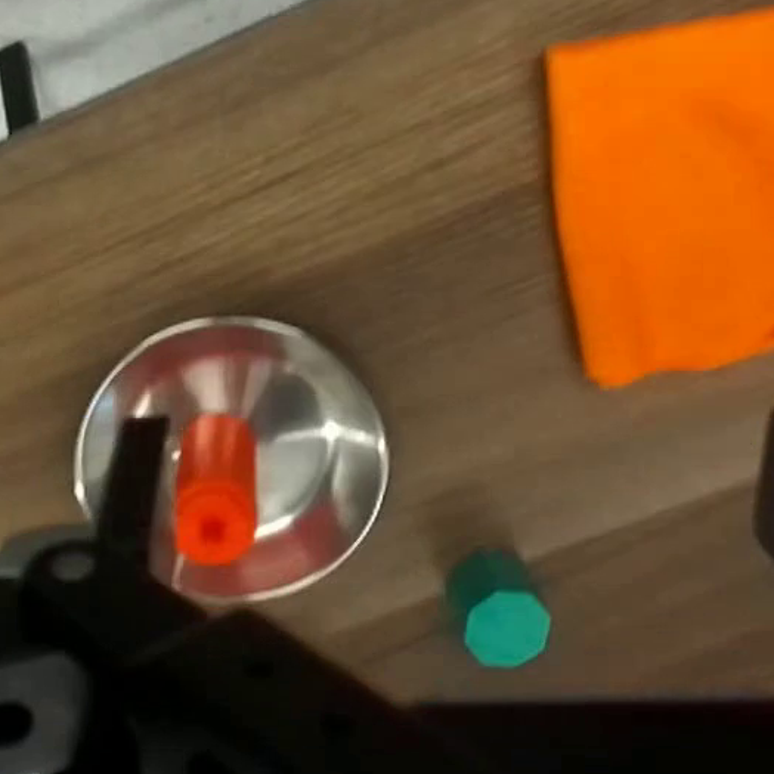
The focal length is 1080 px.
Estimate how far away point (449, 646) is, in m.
0.541
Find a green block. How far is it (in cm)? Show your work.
Position in the image: (497, 606)
Endpoints: (470, 558), (524, 663)
Apparent size = √((524 - 470)² + (663 - 558)²) = 118 px
Actual size ≈ 5.3 cm
Distance from the camera = focal length · actual size / apparent size = 1080 · 5.3 / 118 = 48.5 cm
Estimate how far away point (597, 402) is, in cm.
50.1
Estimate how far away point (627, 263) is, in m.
0.466
